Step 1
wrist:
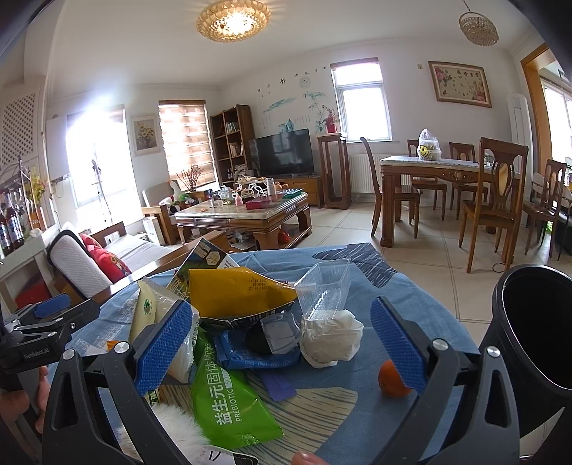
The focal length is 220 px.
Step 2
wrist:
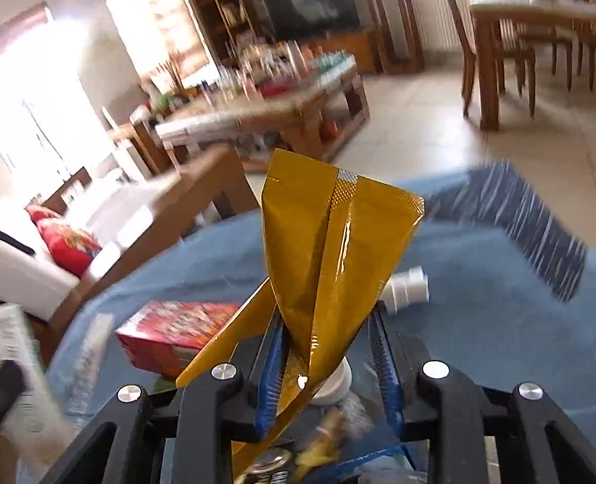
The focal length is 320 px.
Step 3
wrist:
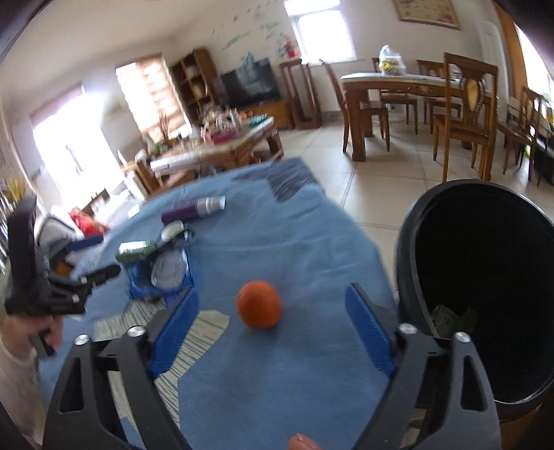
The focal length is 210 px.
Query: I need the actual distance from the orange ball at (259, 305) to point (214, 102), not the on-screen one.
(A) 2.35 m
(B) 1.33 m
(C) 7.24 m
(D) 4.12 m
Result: D
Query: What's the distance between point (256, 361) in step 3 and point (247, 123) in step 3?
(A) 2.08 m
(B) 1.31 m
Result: A
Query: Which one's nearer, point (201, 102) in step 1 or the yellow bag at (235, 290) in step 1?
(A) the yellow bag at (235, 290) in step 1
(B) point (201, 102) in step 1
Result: A
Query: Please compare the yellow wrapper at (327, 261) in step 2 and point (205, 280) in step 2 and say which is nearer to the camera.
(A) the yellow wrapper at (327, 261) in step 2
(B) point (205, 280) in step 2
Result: A
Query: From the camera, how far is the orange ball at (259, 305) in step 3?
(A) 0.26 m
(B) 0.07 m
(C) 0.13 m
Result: C
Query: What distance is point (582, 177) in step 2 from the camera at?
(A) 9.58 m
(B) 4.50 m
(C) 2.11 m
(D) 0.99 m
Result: D
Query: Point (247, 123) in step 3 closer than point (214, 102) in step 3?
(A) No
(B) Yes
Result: B
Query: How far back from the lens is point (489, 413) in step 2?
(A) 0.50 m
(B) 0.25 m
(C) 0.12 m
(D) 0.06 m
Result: D
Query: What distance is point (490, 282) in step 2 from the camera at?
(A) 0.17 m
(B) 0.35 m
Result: A
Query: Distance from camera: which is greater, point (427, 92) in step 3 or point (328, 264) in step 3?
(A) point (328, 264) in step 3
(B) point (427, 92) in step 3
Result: B
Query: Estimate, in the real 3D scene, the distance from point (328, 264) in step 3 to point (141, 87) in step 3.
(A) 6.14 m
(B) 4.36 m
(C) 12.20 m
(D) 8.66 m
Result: B
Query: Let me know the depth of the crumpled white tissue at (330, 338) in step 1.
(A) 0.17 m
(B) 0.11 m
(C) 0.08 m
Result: A
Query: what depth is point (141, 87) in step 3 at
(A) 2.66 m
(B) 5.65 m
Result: A
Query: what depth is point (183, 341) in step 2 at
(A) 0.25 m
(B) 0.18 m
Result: B
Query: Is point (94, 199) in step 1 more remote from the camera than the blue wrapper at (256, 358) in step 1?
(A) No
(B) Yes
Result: B
